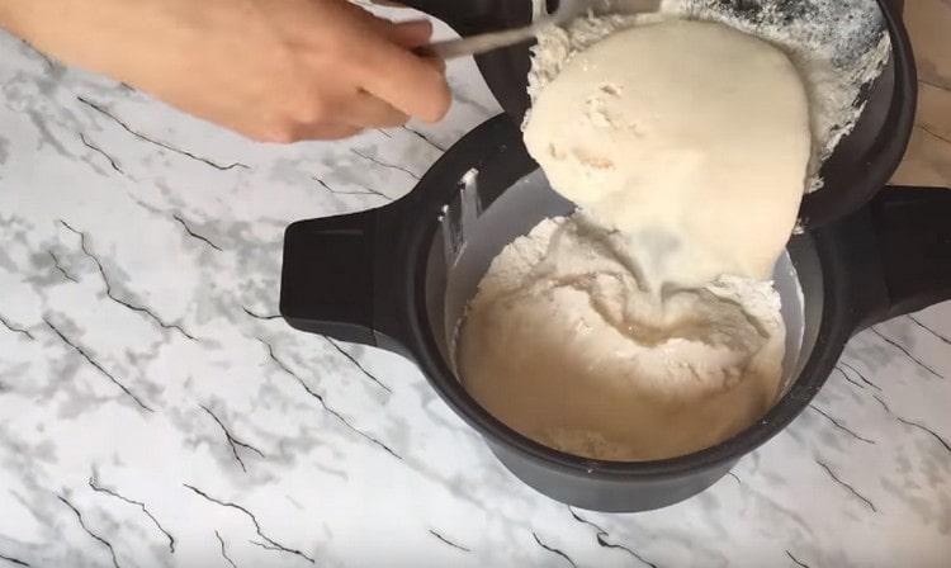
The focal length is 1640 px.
| the rising dough seen at column 680, row 145 observed depth | 75.4 cm |
| the utensil handle seen at column 476, row 43 depth from viewpoint | 76.1 cm |
| the rising dough seen at column 680, row 145 - width | 12.8 cm |
| object width the bowl handle seen at column 342, row 279 | 6.4 cm |
